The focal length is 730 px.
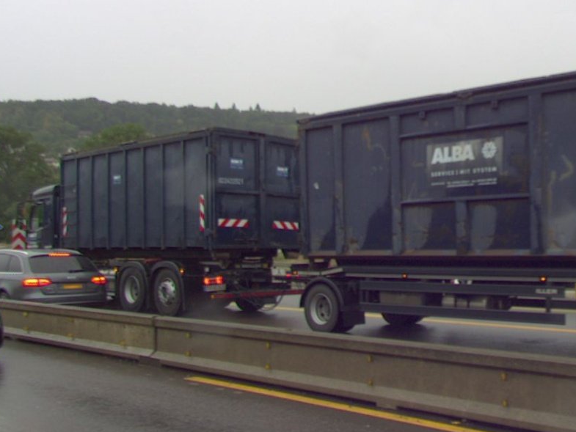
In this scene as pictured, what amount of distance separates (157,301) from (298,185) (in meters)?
3.93

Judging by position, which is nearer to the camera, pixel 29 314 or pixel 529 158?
pixel 529 158

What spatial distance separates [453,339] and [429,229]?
5.56ft

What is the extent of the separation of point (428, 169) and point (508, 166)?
1401mm

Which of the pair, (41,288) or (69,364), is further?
(41,288)

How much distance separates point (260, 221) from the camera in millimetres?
14762

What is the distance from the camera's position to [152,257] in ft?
59.2

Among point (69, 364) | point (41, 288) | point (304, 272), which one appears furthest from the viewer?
point (304, 272)

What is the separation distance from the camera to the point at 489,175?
10073 millimetres

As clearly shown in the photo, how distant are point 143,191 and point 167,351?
8.02m

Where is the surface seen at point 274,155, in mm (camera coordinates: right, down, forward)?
(-233, -1168, 15051)

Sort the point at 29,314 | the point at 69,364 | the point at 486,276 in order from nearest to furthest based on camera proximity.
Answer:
the point at 486,276, the point at 69,364, the point at 29,314

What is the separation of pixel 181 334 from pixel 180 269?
22.9 feet

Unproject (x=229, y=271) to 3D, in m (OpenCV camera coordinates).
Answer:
(-1.09, 1.06, 14.65)

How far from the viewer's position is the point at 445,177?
10.6 metres

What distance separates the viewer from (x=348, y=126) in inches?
478

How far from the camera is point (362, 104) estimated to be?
11.8 m

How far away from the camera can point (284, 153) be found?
1515 centimetres

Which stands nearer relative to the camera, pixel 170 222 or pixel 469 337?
pixel 469 337

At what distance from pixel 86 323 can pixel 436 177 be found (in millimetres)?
5354

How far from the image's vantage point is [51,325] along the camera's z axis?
38.7 ft

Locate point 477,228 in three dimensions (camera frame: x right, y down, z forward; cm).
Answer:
(272, 17, 1028)

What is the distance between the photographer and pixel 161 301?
53.3ft
